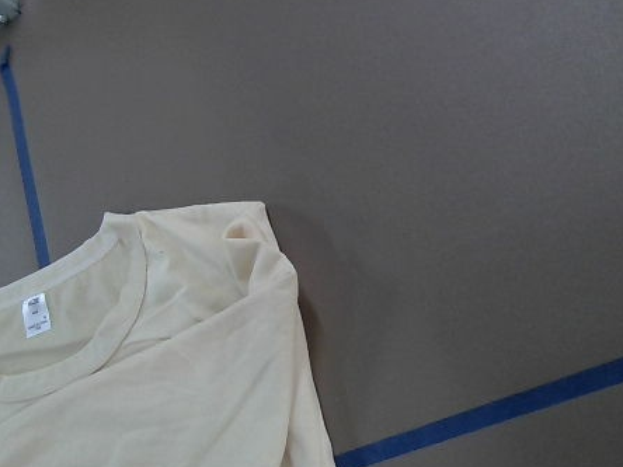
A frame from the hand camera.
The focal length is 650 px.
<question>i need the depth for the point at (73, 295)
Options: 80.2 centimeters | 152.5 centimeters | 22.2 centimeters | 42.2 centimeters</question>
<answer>42.2 centimeters</answer>
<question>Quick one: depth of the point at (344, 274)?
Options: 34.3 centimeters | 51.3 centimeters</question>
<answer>34.3 centimeters</answer>
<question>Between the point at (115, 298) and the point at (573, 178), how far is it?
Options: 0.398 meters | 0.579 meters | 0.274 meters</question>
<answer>0.274 meters</answer>
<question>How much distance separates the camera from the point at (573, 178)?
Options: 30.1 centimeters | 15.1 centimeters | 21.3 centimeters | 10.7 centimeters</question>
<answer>30.1 centimeters</answer>
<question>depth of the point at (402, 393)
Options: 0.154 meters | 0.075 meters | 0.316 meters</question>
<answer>0.316 meters</answer>
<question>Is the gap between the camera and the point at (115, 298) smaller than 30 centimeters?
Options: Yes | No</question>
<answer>No</answer>
